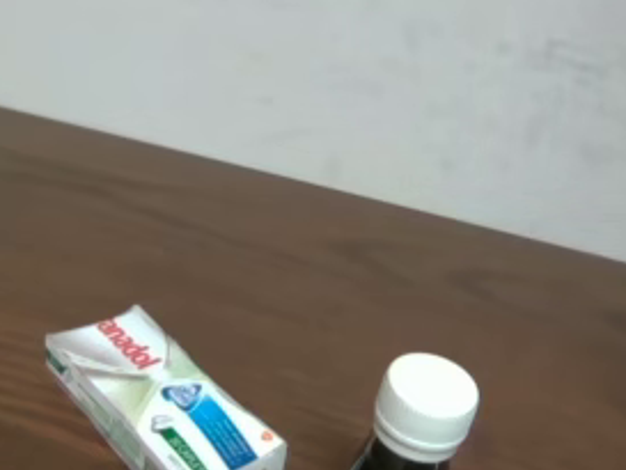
distance from camera to the point at (83, 416)? Tell me briefly.
Answer: Looks like 33.7 centimetres.
is the camera less than 95 centimetres away from the point at (333, 225)
Write 1 for yes and 0 for no.
Answer: 1
Looking at this photo, what's the depth of the point at (235, 99)? Tell me briefly.
Answer: Around 60.3 centimetres.
The point at (159, 196) vs the point at (510, 354): how much deeper into the scene is the first? Tell me briefly.
Answer: The gap is 9.9 centimetres.
Measure the straight-line distance from the point at (159, 196) to the point at (157, 283). Tell me briefly.
Answer: Around 12.0 centimetres.
how far away is the point at (168, 299) from the camera in this shot
Tell me briefly.
Answer: Somewhere near 43.6 centimetres.
